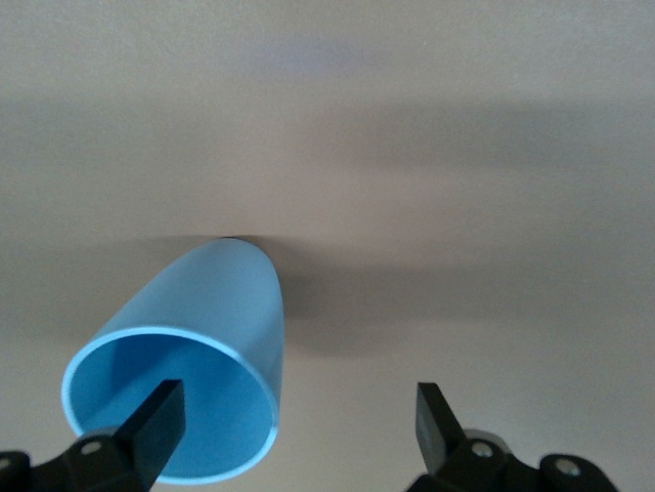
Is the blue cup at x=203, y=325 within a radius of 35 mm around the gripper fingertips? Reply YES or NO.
NO
